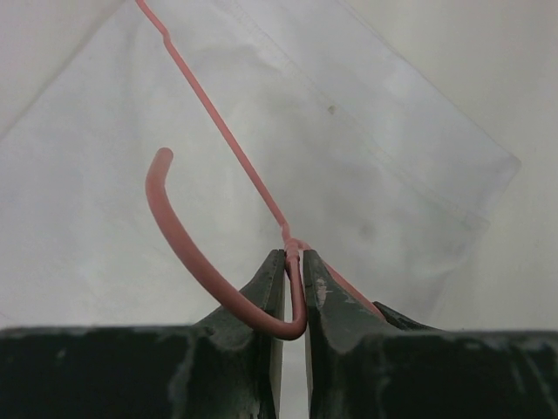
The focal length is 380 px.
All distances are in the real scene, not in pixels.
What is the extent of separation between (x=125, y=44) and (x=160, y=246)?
0.465 ft

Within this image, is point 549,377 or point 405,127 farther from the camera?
point 405,127

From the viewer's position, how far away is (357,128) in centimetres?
28.9

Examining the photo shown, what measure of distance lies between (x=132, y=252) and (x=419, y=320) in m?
0.227

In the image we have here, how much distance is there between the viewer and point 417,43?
29.7 cm

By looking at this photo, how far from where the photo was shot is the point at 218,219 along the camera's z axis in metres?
0.274

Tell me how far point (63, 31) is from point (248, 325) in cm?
26.8

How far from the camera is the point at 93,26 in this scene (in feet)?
0.858

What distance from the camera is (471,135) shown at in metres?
0.305

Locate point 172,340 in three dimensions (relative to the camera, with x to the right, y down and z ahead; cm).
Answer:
(-0.9, 1.2, 3.4)

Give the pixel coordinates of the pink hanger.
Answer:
(221, 128)

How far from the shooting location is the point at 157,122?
0.877 ft

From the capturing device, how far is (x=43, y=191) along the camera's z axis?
0.844ft

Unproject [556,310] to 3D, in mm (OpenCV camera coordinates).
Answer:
(248, 90, 320)

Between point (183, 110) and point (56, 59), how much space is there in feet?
0.287

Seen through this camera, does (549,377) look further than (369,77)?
No

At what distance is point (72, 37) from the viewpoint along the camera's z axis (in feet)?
0.851

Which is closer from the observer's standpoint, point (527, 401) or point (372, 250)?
point (527, 401)
